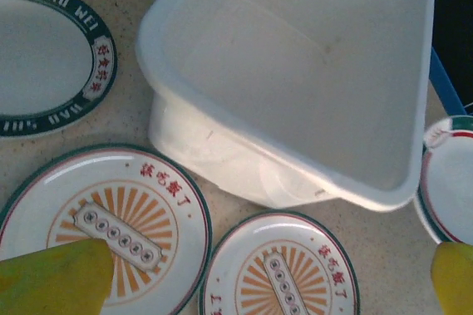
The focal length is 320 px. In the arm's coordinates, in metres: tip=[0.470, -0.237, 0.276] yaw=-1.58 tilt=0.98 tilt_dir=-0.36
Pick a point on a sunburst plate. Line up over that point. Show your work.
Sunburst plate: at (278, 278)
Spot straight below the gripper: (146, 275)
Error right in the picture ≈ 0.141 m
Error up in the picture ≈ 0.002 m
Picture right, in the arm's axes = (cos(yaw), sin(yaw)) = (cos(-1.58), sin(-1.58)) = (-0.009, -1.000)
Picture up, in the arm's axes = (-sin(yaw), cos(yaw)) = (1.000, -0.009)
Move = error right × picture right + error up × picture up = 0.141 × (-0.009, -1.000) + 0.002 × (1.000, -0.009) = (0.001, -0.141) m
Goal = tip + move = (0.470, -0.237) + (0.001, -0.141) = (0.471, -0.378) m
Distance to move = √(0.001² + (-0.141)²) = 0.141 m
Already lined up (within 0.02 m)? 0.141 ≥ 0.02, so no
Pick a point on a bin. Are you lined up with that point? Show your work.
Bin: at (300, 66)
Spot straight below the gripper: (146, 275)
Error right in the picture ≈ 0.172 m
Error up in the picture ≈ 0.292 m
Picture right, in the arm's axes = (cos(yaw), sin(yaw)) = (cos(-1.58), sin(-1.58)) = (-0.009, -1.000)
Picture up, in the arm's axes = (-sin(yaw), cos(yaw)) = (1.000, -0.009)
Move = error right × picture right + error up × picture up = 0.172 × (-0.009, -1.000) + 0.292 × (1.000, -0.009) = (0.290, -0.175) m
Goal = tip + move = (0.470, -0.237) + (0.290, -0.175) = (0.760, -0.412) m
Distance to move = √(0.290² + (-0.175)²) = 0.339 m
Lined up (within 0.02 m)? 0.339 ≥ 0.02, so no
